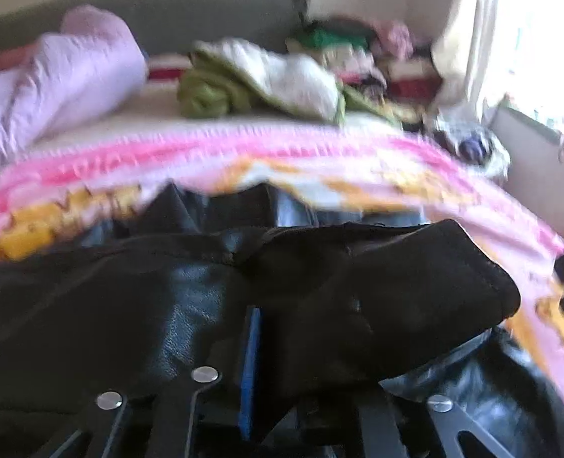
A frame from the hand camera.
Could you estimate how far the point at column 69, row 320 is from the camera?
6.1 in
Give me the range from the camera to the point at column 387, row 54.
59.1 in
How far off is the point at column 524, row 137 from whoever took this picture?
52.4 in
does the point at column 470, row 127 sit closer to the lens than the point at column 521, row 268 does
No
The point at column 477, row 194 is how far from the camera?
21.6 in
